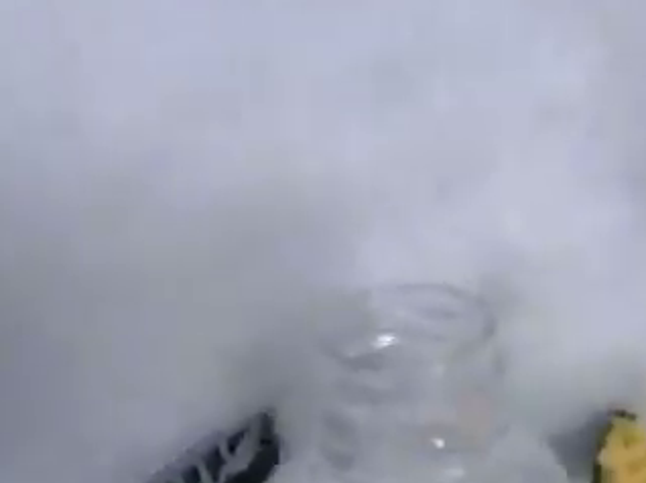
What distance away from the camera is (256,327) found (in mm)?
133

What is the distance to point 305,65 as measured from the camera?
119 millimetres

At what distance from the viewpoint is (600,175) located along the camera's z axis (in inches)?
4.77

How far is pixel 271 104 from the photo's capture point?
4.75 inches

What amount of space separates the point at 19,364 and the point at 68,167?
0.032 m

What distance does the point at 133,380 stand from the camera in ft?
0.450

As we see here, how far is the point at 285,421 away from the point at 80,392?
0.031 m

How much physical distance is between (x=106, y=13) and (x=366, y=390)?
6.3 cm

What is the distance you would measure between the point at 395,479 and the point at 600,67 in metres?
0.064

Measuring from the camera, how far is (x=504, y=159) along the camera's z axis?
0.121m

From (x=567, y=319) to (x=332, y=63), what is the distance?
49 mm

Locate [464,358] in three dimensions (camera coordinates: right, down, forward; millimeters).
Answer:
(21, 17, 133)

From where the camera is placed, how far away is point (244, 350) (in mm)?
134

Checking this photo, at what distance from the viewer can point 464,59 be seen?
0.384ft

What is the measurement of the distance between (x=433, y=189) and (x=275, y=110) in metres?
0.023

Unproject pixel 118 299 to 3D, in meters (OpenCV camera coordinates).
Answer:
(-0.029, 0.008, 0.132)

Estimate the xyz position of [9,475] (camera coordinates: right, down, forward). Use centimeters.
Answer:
(-4.9, 3.7, 14.4)

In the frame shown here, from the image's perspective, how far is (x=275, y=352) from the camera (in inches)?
5.30
